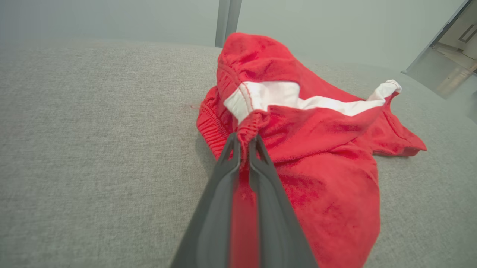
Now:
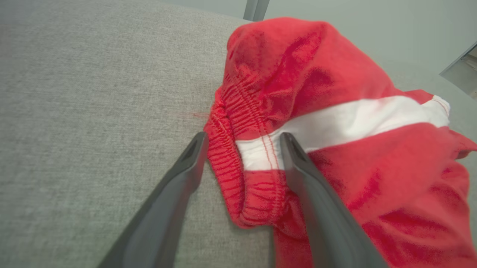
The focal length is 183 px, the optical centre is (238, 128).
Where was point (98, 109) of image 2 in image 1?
[74, 161]
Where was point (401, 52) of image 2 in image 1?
[368, 52]
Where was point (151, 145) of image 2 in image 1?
[121, 187]
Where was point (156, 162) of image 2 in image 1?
[126, 202]
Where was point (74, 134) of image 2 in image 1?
[55, 187]
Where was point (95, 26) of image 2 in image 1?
[67, 80]
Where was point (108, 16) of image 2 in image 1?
[79, 67]
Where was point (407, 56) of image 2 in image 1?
[374, 55]
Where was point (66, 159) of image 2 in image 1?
[51, 209]
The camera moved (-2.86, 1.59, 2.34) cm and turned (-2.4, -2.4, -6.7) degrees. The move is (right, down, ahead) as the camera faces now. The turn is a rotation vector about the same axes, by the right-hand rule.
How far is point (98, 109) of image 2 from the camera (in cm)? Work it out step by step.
In image 1: (74, 161)
Lens distortion: too large to triangulate
Estimated depth: about 10.5 cm
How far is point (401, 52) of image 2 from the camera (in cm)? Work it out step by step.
In image 1: (368, 52)
Lens distortion: too large to triangulate
Estimated depth: about 70.3 cm
